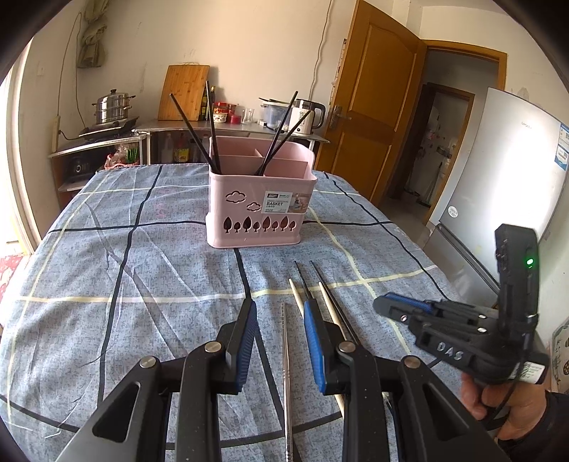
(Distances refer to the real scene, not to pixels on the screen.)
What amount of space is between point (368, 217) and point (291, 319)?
0.35m

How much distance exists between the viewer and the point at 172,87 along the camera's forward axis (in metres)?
1.06

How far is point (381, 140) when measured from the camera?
1.48m

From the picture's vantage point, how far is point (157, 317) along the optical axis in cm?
19.4

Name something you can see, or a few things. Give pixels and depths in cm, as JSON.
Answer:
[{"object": "metal chopstick", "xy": [287, 373], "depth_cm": 18.2}, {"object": "pink basket", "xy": [261, 210], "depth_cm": 29.4}]

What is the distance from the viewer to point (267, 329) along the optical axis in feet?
0.71

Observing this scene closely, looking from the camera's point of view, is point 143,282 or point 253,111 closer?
point 143,282

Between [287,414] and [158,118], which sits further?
[158,118]

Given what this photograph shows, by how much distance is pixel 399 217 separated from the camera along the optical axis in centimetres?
248.3

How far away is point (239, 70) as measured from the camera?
1166 mm

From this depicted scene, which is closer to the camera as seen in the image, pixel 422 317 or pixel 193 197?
pixel 422 317

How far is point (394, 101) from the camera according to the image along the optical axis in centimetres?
126.8

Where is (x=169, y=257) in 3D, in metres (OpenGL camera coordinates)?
(-0.149, -0.012, -0.262)

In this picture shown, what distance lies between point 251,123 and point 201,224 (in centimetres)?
137.5

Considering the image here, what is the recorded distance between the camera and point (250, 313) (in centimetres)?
10.6

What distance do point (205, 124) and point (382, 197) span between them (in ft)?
5.41

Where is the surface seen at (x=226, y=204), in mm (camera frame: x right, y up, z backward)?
(-72, 56, -271)

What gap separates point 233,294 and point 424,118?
354.0 cm
